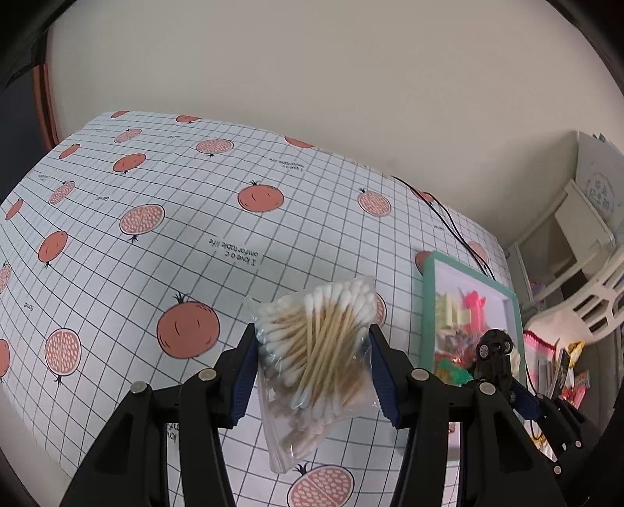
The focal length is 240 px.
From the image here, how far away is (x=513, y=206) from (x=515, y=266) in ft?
0.54

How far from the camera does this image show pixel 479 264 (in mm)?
398

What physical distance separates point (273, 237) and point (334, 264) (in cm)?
8.8

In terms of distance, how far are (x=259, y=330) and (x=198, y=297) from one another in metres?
0.16

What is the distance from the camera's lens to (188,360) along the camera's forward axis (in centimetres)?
20.4

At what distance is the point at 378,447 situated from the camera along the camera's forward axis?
0.641 feet

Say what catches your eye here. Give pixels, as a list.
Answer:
- clear plastic bag [320, 343]

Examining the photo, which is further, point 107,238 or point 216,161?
point 216,161

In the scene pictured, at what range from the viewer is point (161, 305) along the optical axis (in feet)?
0.74

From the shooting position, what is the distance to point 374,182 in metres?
0.45

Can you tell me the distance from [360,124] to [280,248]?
1.162 ft

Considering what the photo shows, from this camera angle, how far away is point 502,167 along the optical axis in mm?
393

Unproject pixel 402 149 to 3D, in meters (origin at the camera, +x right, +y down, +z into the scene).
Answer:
(0.206, -0.267, 0.464)

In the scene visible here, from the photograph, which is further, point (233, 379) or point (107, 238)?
point (107, 238)

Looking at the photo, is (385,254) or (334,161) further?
(334,161)

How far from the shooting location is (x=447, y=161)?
17.54 inches

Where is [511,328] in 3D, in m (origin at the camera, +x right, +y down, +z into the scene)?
(0.373, 0.111, 0.318)

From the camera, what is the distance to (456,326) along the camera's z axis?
10.68 inches
